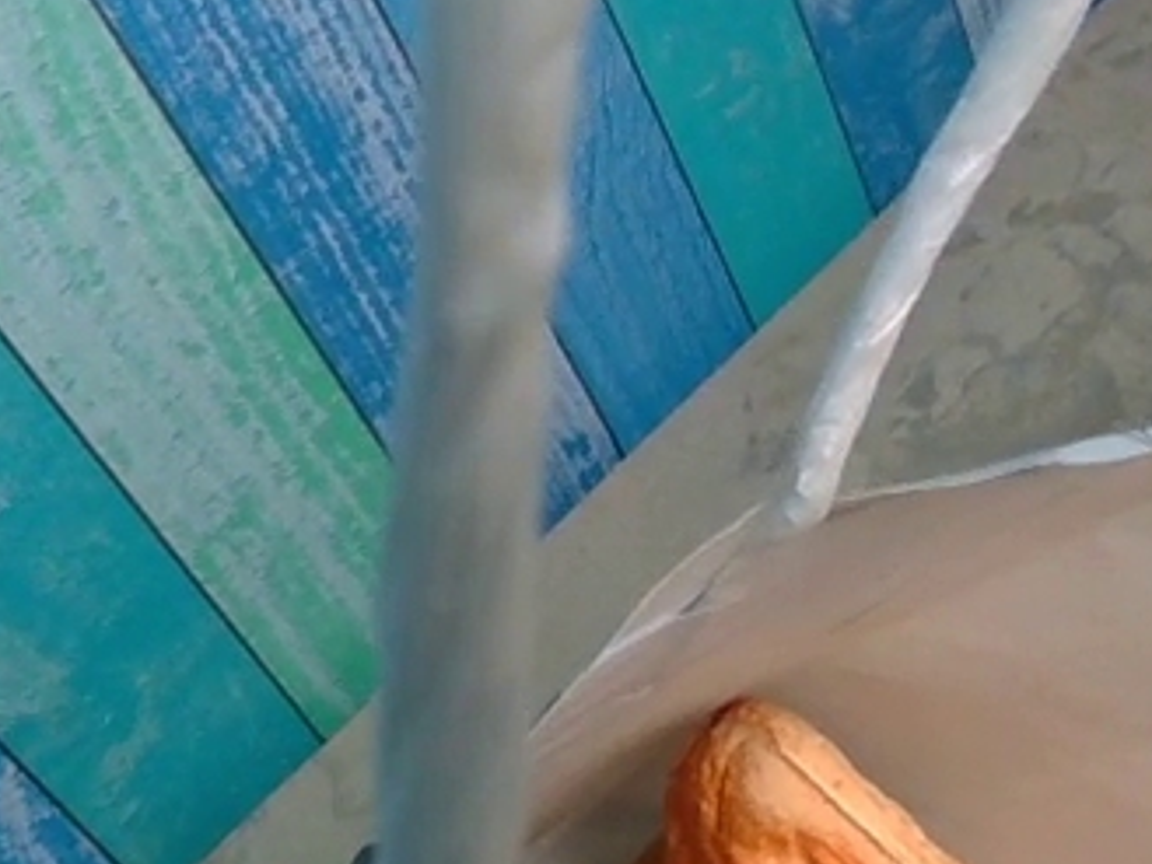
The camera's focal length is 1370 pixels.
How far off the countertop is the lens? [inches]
14.6 inches
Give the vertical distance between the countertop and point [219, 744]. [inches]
0.9 inches
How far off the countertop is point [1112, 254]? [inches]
0.0 inches
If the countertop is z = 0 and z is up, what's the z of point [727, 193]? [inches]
2.2 inches
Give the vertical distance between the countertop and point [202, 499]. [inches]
4.4 inches
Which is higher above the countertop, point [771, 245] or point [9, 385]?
point [9, 385]
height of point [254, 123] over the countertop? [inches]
8.5 inches
